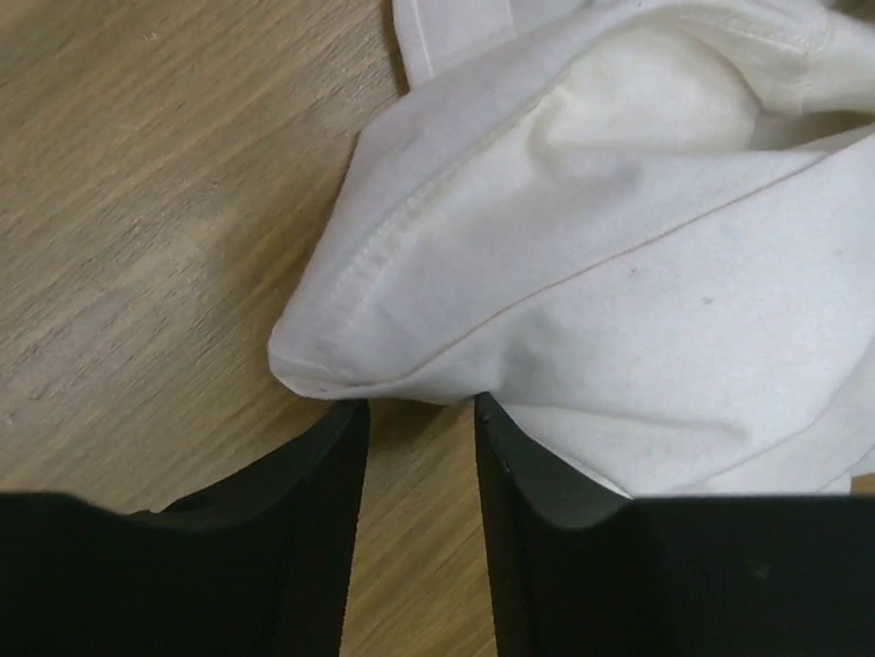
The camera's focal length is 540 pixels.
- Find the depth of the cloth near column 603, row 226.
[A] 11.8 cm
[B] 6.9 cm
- A
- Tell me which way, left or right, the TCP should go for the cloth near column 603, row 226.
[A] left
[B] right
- B
